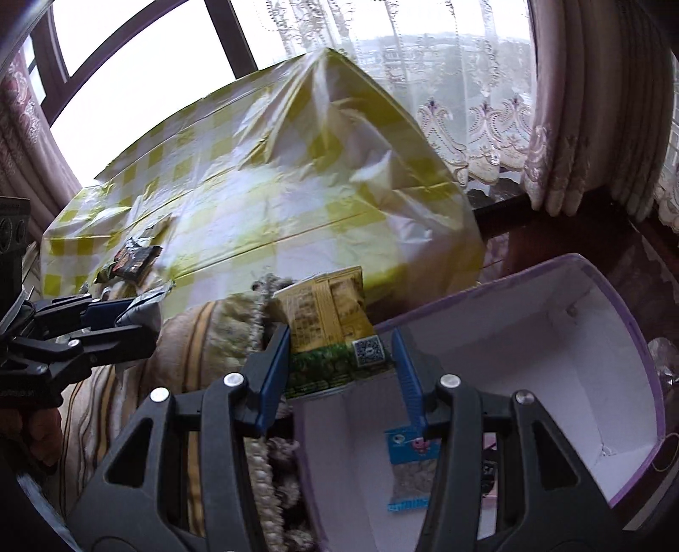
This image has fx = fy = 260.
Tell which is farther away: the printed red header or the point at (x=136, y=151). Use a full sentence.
No printed red header in view, so I can't say.
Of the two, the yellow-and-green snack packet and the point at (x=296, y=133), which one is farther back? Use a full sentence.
Between the yellow-and-green snack packet and the point at (x=296, y=133), the greater distance from the camera belongs to the point at (x=296, y=133).
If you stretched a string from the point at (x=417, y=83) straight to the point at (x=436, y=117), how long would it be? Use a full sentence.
The straight-line distance between the point at (x=417, y=83) and the point at (x=436, y=117) is 16.0 centimeters.
